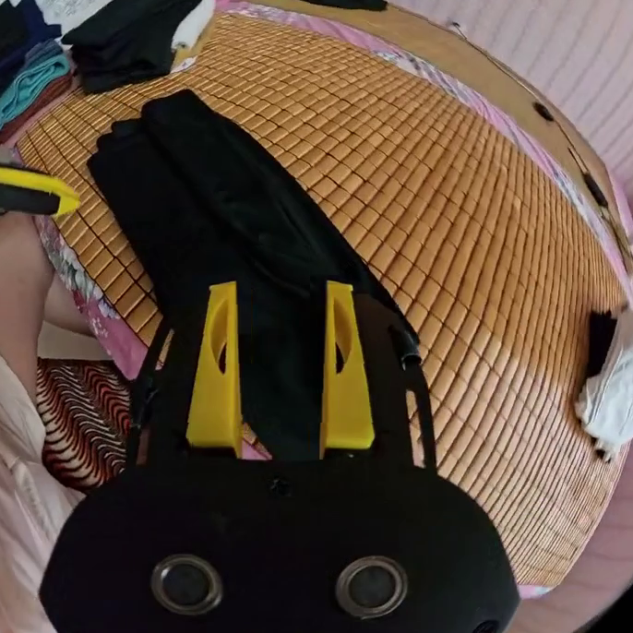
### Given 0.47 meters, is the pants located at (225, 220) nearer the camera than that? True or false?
True

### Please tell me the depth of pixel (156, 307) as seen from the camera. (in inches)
9.8 inches

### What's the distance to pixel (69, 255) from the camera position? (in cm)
24.0 centimeters

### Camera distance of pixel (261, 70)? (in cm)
37.2 centimeters

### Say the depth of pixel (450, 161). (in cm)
39.0 centimeters

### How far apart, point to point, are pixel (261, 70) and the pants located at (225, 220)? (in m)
0.403 meters

